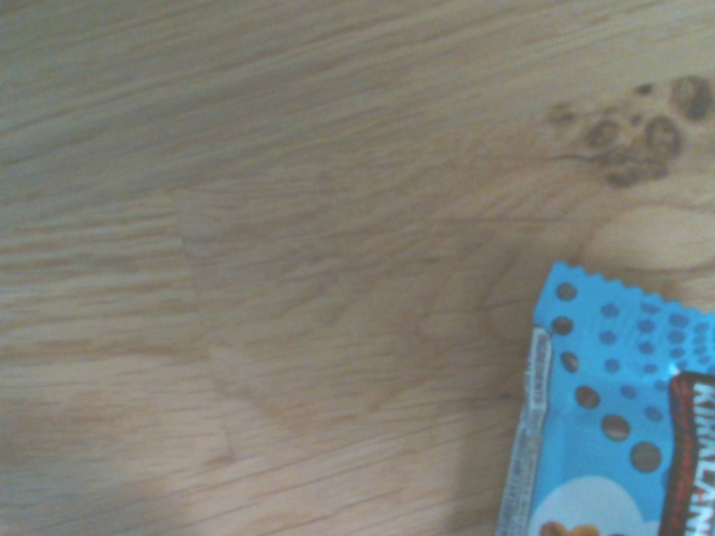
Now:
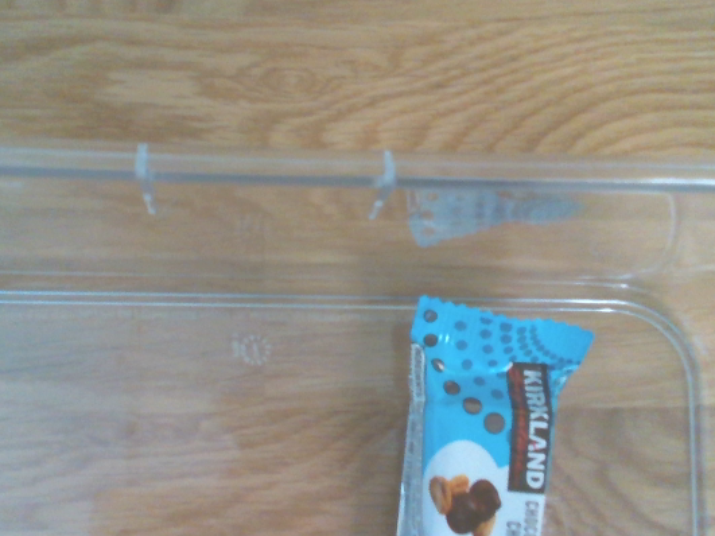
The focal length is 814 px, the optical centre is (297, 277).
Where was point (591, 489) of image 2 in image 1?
out of view
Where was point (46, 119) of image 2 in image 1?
out of view
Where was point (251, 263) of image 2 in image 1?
out of view
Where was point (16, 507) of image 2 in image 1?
out of view
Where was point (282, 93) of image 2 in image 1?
out of view
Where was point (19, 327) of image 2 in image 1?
out of view
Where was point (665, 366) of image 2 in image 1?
out of view
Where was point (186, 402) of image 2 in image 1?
out of view
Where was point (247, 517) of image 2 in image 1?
out of view
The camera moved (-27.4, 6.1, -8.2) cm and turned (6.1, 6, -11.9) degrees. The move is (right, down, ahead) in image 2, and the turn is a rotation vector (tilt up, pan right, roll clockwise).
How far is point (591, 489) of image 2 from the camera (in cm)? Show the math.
Same point in image 1: out of view, so can't triangulate
Depth by eye ≈ 20.5 cm
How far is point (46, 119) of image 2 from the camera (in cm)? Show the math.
Same point in image 1: out of view, so can't triangulate
Depth by eye ≈ 20.2 cm
